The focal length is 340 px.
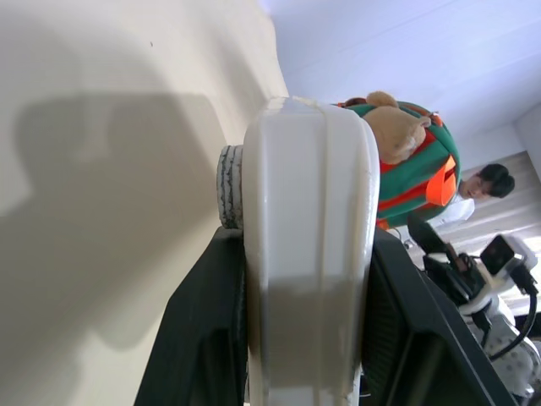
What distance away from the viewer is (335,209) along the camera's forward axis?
6.2 centimetres

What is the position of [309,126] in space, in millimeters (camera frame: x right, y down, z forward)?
(8, -15, 63)

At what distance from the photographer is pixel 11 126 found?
86 mm

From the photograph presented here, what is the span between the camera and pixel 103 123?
0.12 meters

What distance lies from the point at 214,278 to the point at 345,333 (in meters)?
0.03

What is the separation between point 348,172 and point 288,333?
3.4cm

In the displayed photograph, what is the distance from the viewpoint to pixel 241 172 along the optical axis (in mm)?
72

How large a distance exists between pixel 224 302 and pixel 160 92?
5.12 inches

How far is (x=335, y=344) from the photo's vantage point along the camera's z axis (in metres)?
0.07

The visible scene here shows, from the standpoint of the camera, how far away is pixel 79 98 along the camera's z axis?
0.11 meters

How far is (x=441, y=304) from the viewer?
0.197 feet

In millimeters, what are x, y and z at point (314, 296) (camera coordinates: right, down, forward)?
(9, 18, 65)

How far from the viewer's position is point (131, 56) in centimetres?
14.3

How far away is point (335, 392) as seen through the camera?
7.1 cm

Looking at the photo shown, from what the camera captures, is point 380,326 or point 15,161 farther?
point 15,161

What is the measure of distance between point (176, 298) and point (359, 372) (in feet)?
0.14

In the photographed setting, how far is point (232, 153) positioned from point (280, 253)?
2.7 centimetres

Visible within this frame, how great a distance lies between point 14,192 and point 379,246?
8.9 centimetres

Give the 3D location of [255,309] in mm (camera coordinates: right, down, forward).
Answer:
(-3, 21, 67)
